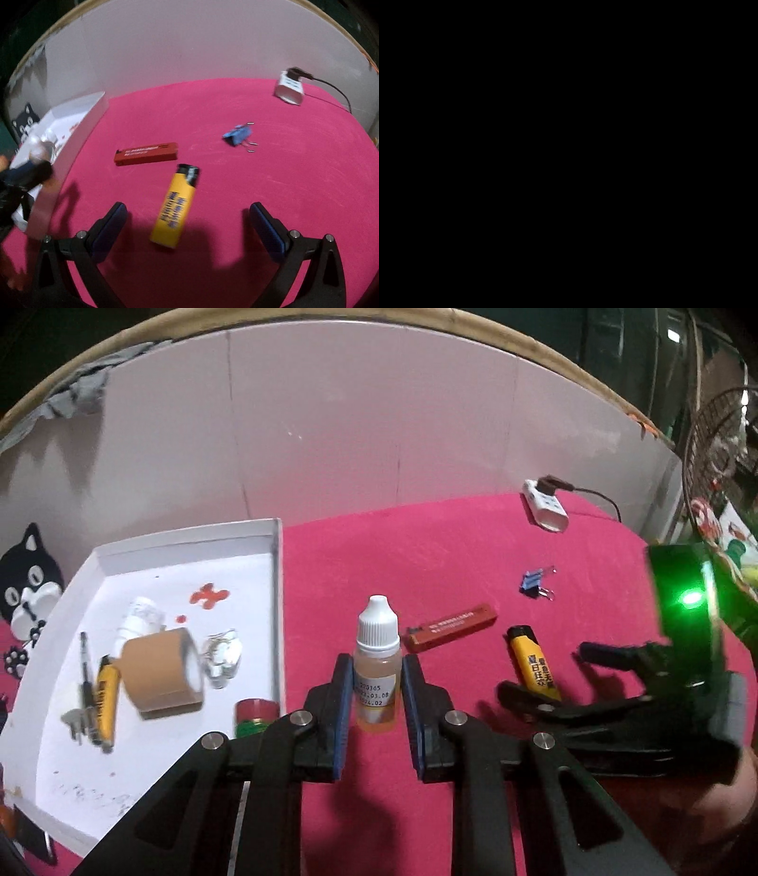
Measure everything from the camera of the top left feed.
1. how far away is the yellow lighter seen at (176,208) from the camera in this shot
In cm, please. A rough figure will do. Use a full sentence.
Relative to the camera, the yellow lighter seen at (176,208) sits at a depth of 11 centimetres.
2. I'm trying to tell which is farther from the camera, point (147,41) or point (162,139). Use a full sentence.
Out of point (147,41) and point (162,139), the one further from the camera is point (147,41).
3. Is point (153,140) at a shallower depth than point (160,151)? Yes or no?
No
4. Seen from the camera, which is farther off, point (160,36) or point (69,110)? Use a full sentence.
Out of point (160,36) and point (69,110), the one further from the camera is point (69,110).
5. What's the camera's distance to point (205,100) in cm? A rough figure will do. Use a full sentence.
From the lens, point (205,100) is about 23 centimetres away.
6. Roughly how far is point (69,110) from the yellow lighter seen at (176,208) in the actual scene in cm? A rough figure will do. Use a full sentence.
The 3D distance between point (69,110) and the yellow lighter seen at (176,208) comes to 39 centimetres.
